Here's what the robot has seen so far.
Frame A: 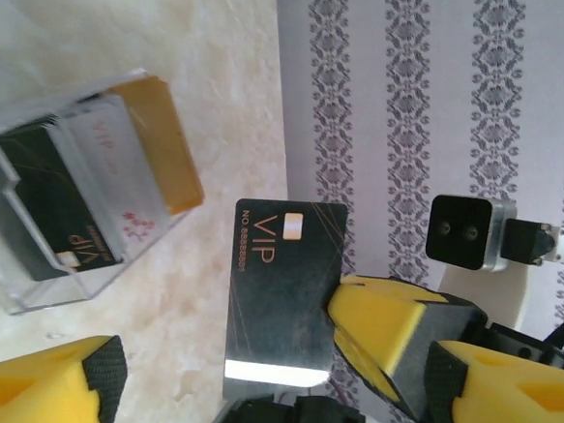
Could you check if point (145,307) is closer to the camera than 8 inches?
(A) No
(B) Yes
A
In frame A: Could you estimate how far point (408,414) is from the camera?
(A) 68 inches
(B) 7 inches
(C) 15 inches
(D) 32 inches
B
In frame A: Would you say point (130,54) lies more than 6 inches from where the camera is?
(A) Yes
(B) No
A
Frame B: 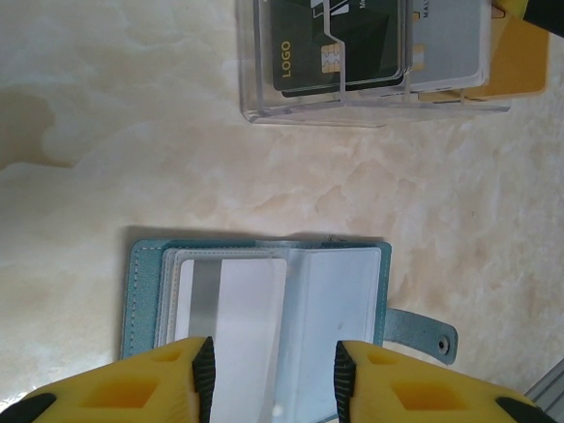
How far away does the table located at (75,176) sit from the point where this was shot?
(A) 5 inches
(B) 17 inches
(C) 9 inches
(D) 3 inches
A
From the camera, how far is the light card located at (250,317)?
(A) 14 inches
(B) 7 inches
B
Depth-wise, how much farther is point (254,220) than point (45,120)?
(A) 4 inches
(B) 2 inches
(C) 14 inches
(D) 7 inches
B
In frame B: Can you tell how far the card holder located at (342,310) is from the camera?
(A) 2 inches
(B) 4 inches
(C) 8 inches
C
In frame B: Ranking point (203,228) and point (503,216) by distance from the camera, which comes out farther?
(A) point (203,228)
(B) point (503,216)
B
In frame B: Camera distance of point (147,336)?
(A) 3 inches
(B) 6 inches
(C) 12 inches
B
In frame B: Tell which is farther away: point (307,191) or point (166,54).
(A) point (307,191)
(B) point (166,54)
A
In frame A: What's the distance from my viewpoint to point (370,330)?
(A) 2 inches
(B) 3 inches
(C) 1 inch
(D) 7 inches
D
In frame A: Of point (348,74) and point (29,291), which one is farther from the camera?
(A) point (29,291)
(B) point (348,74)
B
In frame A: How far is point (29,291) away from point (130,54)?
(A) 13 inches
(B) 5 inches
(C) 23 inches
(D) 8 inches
D
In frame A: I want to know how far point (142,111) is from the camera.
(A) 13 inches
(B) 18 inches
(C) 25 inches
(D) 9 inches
D
